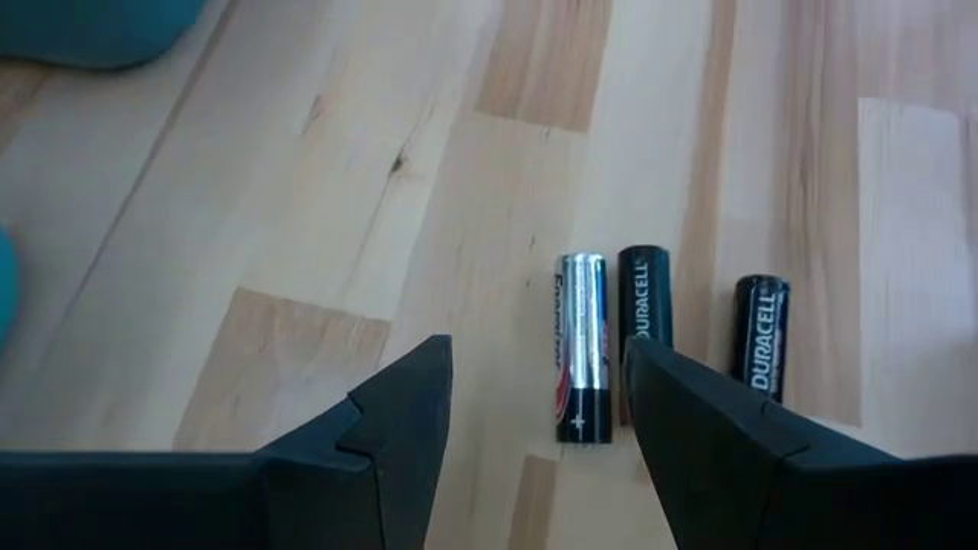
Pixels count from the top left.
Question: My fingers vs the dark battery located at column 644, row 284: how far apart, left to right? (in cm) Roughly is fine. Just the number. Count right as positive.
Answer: 3

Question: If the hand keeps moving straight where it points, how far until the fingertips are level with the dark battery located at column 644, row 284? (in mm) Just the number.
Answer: 24

